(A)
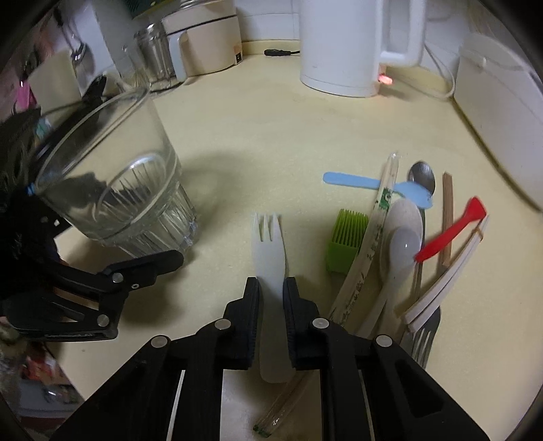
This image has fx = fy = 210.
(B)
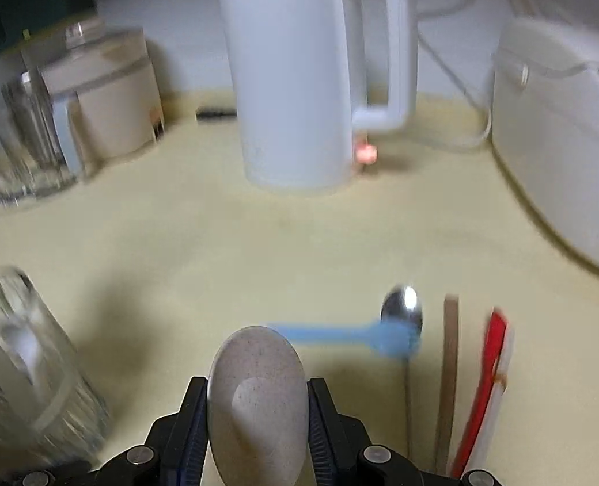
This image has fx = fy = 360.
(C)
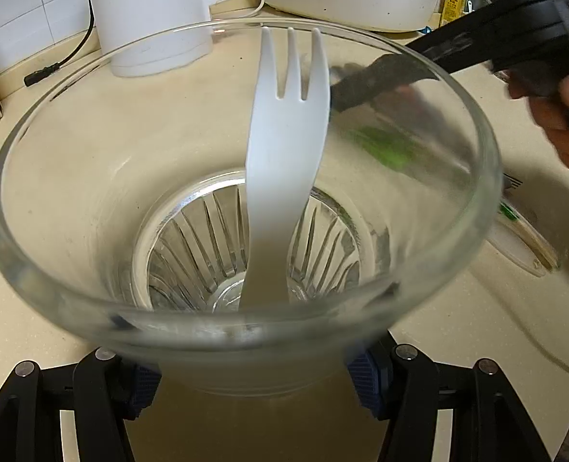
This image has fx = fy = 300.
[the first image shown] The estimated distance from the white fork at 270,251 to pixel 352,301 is 63 mm.
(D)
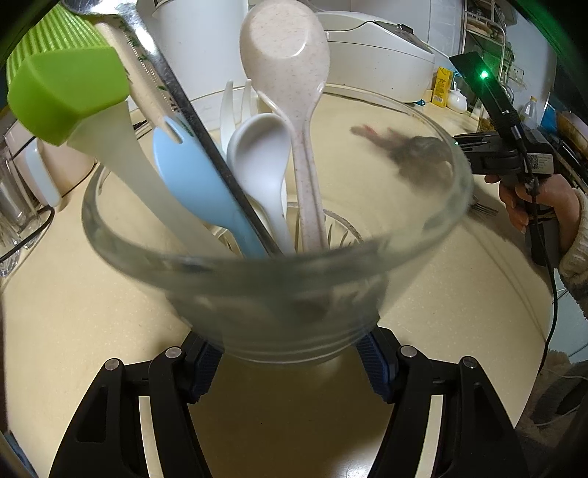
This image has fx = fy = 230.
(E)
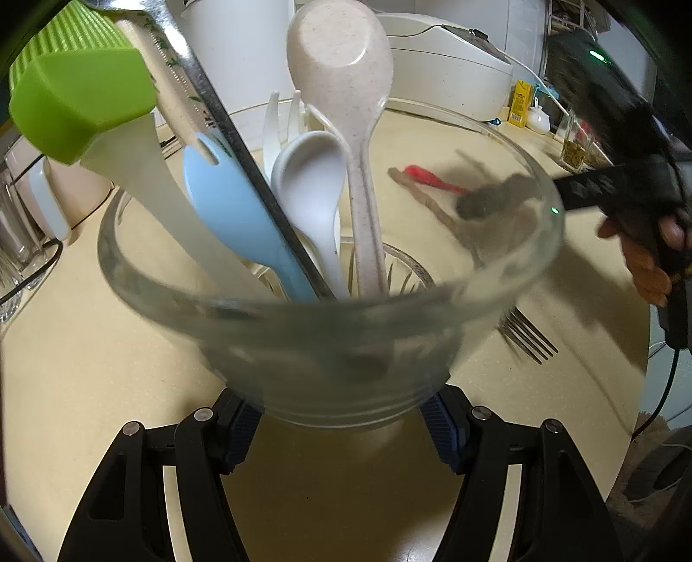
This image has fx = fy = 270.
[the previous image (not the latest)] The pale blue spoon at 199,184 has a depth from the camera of 56 mm.
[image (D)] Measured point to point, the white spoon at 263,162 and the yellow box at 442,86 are 724 mm apart.
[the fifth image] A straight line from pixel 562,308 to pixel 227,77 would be 399 mm long.
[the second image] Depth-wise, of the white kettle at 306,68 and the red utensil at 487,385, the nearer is the red utensil.
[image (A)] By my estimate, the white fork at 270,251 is 141 mm from the camera.
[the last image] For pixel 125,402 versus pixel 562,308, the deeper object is pixel 562,308.
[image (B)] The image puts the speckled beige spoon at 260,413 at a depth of 95 mm.
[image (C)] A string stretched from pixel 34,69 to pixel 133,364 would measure 511 mm.
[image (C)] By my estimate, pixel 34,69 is 291 mm from the camera.
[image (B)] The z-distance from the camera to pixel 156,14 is 462 mm.
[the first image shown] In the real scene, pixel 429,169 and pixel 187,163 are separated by 243 mm, point to point.
